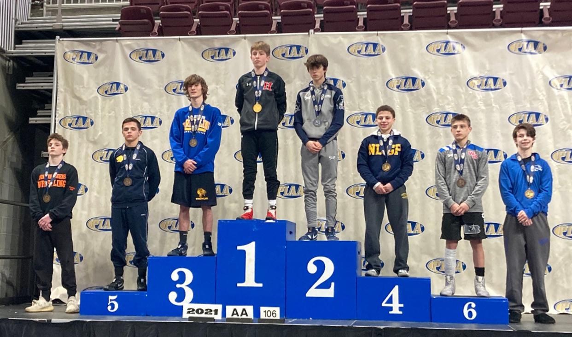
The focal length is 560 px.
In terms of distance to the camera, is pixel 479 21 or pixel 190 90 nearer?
pixel 190 90

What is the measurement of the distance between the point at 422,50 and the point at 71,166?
3844mm

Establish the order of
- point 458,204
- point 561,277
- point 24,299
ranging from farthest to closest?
point 24,299 > point 561,277 > point 458,204

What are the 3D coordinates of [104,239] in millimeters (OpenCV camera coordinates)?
(-2028, 799, 6305)

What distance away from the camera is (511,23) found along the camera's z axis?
6.55 m

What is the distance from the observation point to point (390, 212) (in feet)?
15.4

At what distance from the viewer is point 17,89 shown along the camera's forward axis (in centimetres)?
698

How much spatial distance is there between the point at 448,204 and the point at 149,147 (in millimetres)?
3439

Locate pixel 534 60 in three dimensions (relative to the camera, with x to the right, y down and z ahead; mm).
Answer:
(2667, -1157, 6047)

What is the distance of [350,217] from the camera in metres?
6.08

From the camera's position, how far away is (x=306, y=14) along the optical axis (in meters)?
6.84

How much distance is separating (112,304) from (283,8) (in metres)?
4.25

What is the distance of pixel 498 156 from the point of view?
19.6 feet

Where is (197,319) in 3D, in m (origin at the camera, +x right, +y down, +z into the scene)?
(-0.65, 1.10, 4.12)

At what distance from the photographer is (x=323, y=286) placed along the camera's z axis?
4.28m

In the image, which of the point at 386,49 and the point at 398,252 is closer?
the point at 398,252

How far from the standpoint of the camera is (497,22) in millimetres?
6582

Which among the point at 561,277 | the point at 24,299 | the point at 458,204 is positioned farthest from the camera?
the point at 24,299

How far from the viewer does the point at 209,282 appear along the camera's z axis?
14.3ft

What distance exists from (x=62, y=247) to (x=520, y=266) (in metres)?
3.93

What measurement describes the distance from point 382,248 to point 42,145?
463cm

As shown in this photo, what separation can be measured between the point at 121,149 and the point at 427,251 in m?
3.27
